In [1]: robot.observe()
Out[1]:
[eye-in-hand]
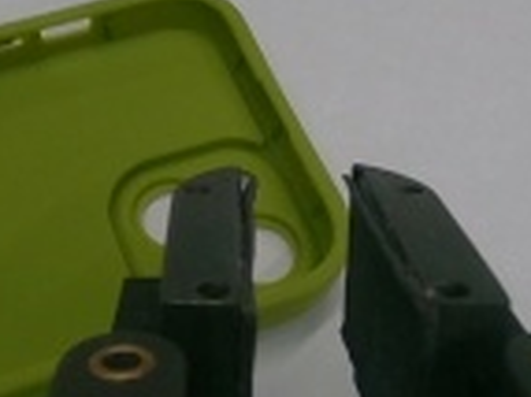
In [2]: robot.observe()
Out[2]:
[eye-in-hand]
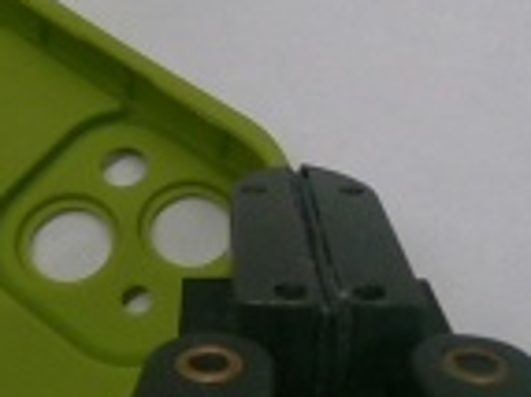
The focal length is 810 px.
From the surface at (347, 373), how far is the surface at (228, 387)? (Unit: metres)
0.013
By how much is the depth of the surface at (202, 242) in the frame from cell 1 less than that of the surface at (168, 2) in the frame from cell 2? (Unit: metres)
0.059
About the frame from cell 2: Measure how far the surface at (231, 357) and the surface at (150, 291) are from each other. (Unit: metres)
0.050
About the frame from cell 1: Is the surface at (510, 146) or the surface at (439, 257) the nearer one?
surface at (439, 257)
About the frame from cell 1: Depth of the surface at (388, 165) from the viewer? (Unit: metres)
0.169
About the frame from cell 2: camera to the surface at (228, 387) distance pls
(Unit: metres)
0.061
